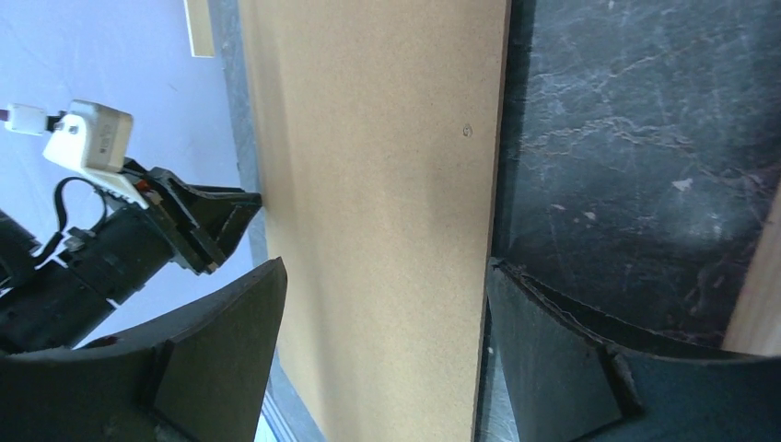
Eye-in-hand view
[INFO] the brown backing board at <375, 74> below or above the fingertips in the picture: above
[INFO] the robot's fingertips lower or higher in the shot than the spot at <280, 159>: lower
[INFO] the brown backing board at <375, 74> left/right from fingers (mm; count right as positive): -5
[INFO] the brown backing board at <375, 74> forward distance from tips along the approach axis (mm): 104
